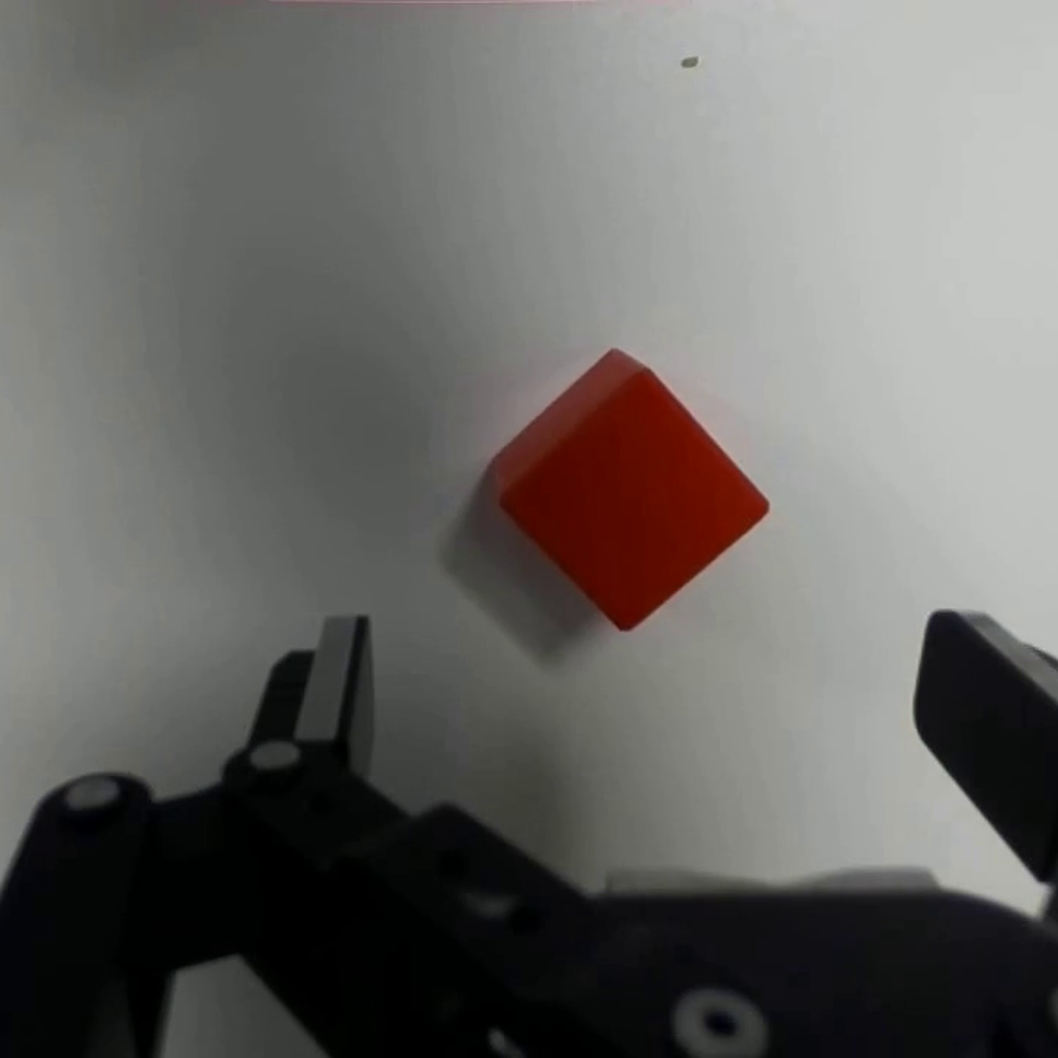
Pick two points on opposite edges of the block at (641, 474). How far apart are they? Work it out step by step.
True size ≈ 4.9 cm
Edges: (550, 557), (698, 423)
Size in the image = √((698 − 550)² + (557 − 423)²) = 200 px
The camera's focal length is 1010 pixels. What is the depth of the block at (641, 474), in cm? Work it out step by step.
Depth = focal length × true size / size in the image = 1010 × 4.9 / 200 = 24.7 cm
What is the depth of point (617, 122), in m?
0.272
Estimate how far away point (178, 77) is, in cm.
27.0
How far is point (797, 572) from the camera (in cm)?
30.4
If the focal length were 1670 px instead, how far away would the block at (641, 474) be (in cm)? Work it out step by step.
Depth = focal length × true size / size in the image = 1670 × 4.9 / 200 = 40.9 cm
